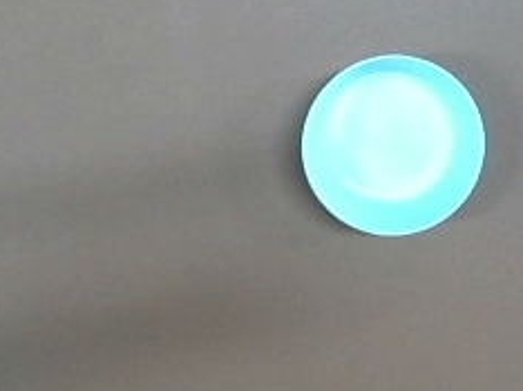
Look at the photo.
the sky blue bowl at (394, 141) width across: 12.2 cm.
